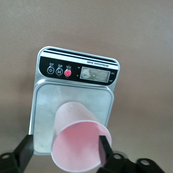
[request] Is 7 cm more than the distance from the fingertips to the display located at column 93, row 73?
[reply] No.
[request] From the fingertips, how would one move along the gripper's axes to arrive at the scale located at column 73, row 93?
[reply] 0.7 cm to the right, 4.5 cm up, 8.4 cm forward.
